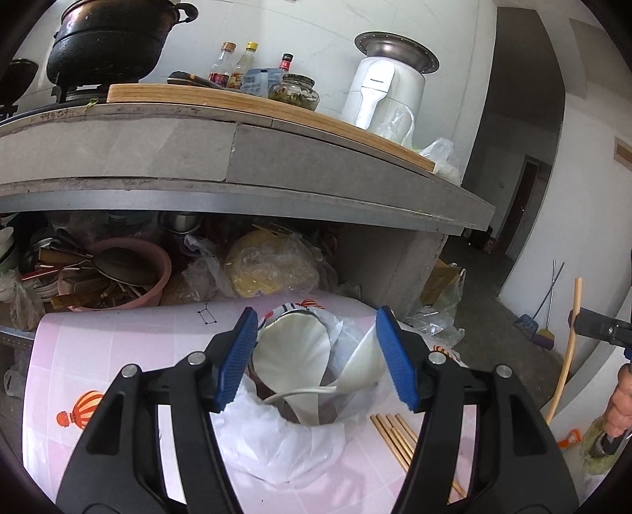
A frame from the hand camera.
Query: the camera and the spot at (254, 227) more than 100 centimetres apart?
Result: no
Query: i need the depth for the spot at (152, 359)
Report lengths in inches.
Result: It's 9.6 inches away.
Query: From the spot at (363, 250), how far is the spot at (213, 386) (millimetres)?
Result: It comes to 567 millimetres.
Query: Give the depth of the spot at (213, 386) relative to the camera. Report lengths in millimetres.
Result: About 64 millimetres from the camera.
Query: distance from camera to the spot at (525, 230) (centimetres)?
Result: The spot at (525, 230) sits about 331.4 centimetres away.
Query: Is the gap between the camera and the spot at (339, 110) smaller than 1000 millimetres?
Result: yes
